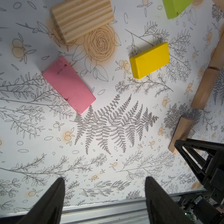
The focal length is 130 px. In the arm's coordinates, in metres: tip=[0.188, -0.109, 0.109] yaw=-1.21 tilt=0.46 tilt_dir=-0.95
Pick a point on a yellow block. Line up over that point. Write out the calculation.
Yellow block: at (149, 60)
Spot straight below the gripper: (73, 127)
Gap right in the image ≈ 0.108 m
Gap up in the image ≈ 0.081 m
Image right, in the arm's axes = (cos(yaw), sin(yaw)) = (cos(-1.21), sin(-1.21)) = (0.353, -0.936)
Image up, in the arm's axes = (-sin(yaw), cos(yaw)) = (0.936, 0.353)
Move = gap right × image right + gap up × image up = 0.108 × (0.353, -0.936) + 0.081 × (0.936, 0.353) = (0.114, -0.072) m
Target = tip + move = (0.188, -0.109) + (0.114, -0.072) = (0.302, -0.181) m
Distance to move = √(0.114² + (-0.072)²) = 0.135 m
Lined up already (within 0.02 m)? 0.135 ≥ 0.02, so no
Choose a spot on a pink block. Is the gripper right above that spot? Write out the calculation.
Pink block: at (68, 85)
Spot straight below the gripper: (73, 127)
Gap right in the image ≈ -0.004 m
Gap up in the image ≈ 0.056 m
Image right, in the arm's axes = (cos(yaw), sin(yaw)) = (cos(-1.21), sin(-1.21)) = (0.353, -0.936)
Image up, in the arm's axes = (-sin(yaw), cos(yaw)) = (0.936, 0.353)
Move = gap right × image right + gap up × image up = -0.004 × (0.353, -0.936) + 0.056 × (0.936, 0.353) = (0.051, 0.024) m
Target = tip + move = (0.188, -0.109) + (0.051, 0.024) = (0.239, -0.085) m
Distance to move = √(0.051² + 0.024²) = 0.056 m
Lined up (within 0.02 m)? 0.056 ≥ 0.02, so no
